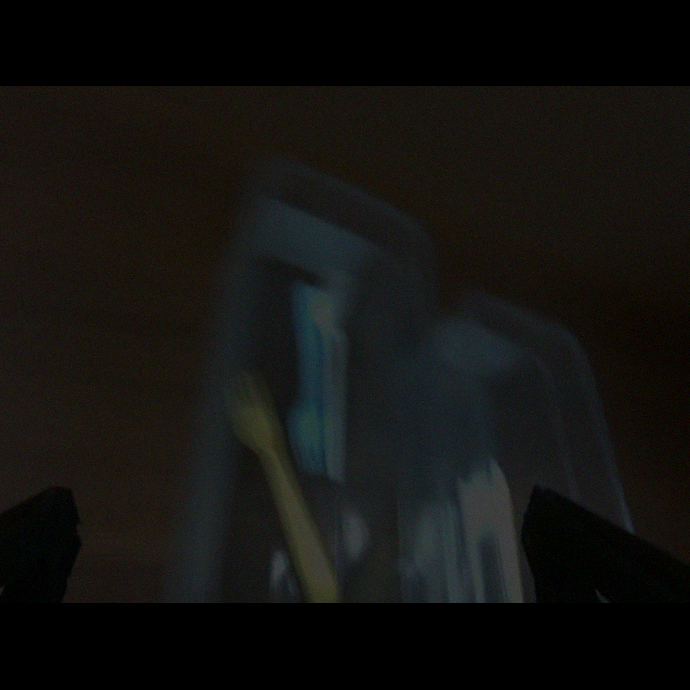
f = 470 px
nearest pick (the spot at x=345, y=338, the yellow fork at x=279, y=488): The yellow fork at x=279, y=488.
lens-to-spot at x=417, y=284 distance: 13.6 in.
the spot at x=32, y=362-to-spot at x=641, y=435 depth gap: 12.9 in.
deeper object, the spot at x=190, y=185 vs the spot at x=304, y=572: The spot at x=190, y=185.
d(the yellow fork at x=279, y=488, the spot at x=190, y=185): 10.1 in.
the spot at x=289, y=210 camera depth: 13.0 in.
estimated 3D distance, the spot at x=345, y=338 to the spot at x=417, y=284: 3.2 in.
